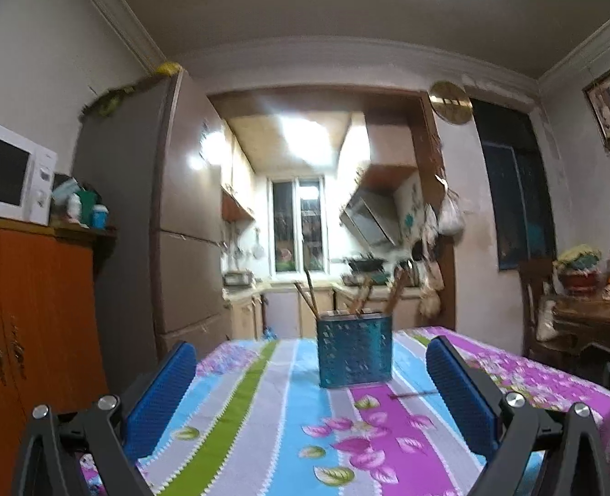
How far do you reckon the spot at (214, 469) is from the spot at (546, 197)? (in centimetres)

Close to 261.6 centimetres.

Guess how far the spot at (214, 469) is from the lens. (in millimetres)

The depth is 231 millimetres.

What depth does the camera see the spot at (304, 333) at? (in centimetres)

Depth: 311.5 centimetres.

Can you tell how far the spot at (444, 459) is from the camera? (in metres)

0.217 metres, roughly.

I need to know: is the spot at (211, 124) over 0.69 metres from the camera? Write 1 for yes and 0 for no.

1

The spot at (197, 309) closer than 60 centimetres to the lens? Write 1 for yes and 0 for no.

0

